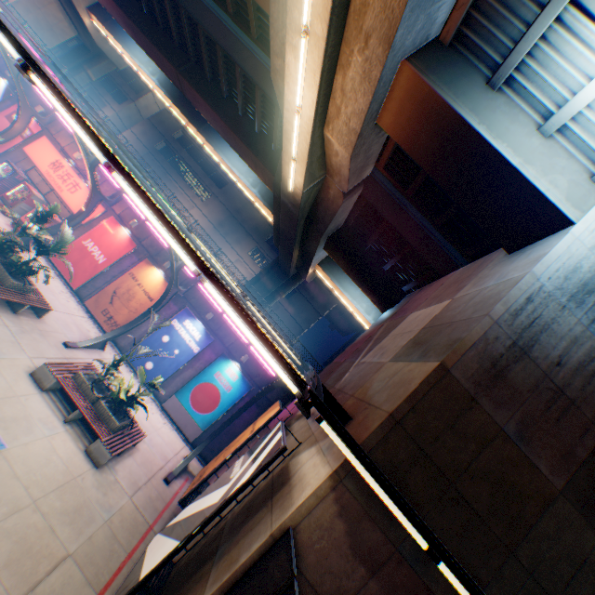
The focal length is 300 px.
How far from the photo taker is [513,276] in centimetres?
712

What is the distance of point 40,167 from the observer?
1867 centimetres

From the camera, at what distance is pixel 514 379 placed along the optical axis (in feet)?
20.1

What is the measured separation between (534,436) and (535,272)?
3.45 metres

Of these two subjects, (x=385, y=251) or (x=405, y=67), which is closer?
(x=405, y=67)

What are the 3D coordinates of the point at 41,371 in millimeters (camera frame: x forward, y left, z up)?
(10031, 8636, -2492)

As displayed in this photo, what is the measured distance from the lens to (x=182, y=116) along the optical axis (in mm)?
26203

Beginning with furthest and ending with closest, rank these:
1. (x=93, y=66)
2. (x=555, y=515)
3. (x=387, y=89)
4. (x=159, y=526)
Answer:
(x=93, y=66) → (x=159, y=526) → (x=387, y=89) → (x=555, y=515)

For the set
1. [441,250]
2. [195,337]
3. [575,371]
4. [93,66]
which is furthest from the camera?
[93,66]

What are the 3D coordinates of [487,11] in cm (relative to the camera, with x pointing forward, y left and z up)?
(705, -450, 677)

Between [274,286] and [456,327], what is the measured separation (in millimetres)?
21608

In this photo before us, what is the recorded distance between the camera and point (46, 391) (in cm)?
1005

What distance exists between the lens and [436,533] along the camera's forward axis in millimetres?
5418

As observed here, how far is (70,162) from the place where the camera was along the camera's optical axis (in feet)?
63.0

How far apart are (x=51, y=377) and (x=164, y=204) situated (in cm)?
734

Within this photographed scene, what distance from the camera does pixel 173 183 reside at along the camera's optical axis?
42062 mm

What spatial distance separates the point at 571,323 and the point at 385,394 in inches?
168

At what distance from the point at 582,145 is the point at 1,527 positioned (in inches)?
618

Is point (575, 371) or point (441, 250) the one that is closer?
point (575, 371)

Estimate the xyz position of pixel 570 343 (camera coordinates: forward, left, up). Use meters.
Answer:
(6.36, -5.84, -0.98)

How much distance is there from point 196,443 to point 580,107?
19551 mm

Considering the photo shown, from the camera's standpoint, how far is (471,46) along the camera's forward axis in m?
7.75

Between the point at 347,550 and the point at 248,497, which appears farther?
the point at 248,497
